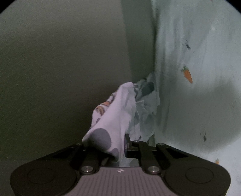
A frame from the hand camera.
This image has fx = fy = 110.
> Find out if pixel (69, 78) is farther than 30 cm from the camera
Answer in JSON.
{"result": false}
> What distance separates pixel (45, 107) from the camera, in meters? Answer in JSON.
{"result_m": 0.105}
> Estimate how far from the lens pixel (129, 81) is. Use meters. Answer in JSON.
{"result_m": 0.266}
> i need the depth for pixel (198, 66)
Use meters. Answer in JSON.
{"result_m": 0.341}
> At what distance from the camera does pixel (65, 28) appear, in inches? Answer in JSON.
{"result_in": 3.9}
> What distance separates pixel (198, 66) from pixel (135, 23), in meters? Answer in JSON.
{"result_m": 0.290}
